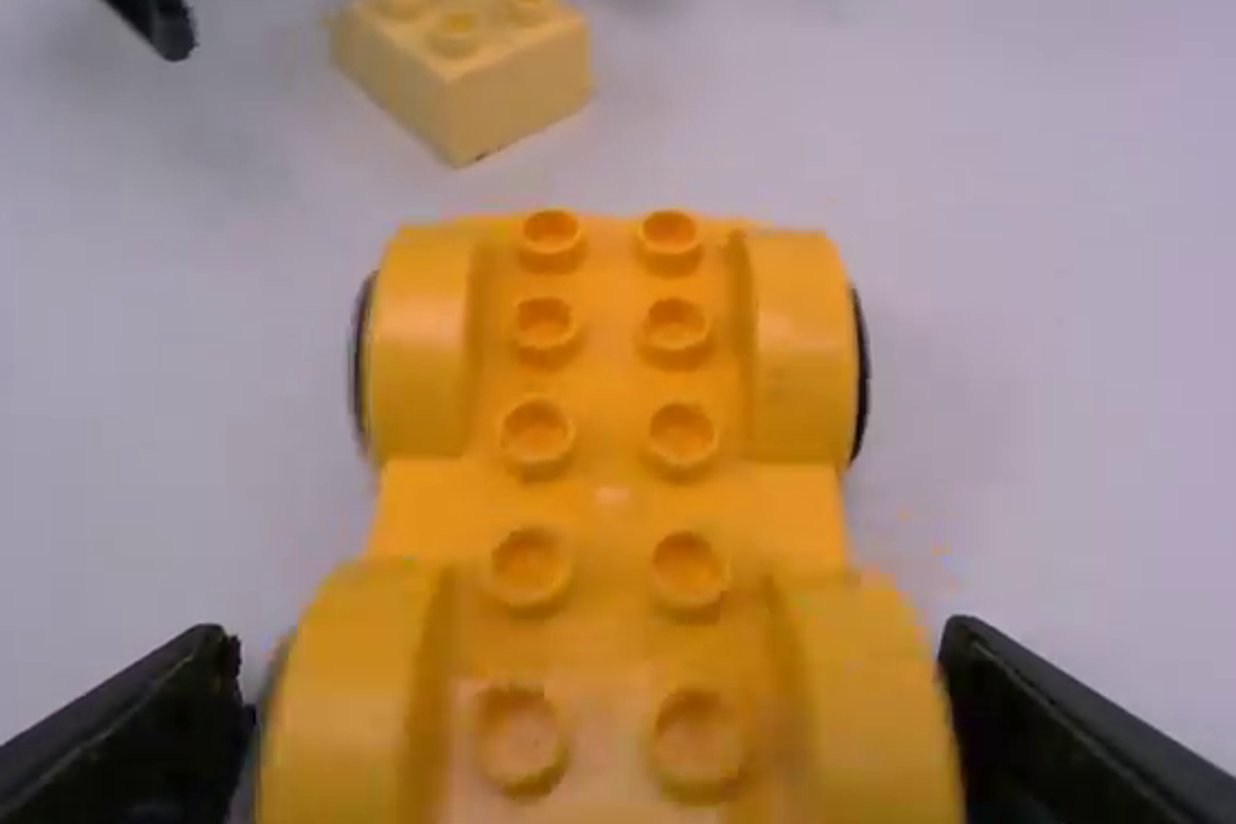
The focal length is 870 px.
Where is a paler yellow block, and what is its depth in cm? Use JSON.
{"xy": [474, 56], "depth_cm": 15.3}
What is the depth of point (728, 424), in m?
0.10
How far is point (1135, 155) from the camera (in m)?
0.17
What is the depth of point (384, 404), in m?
0.10
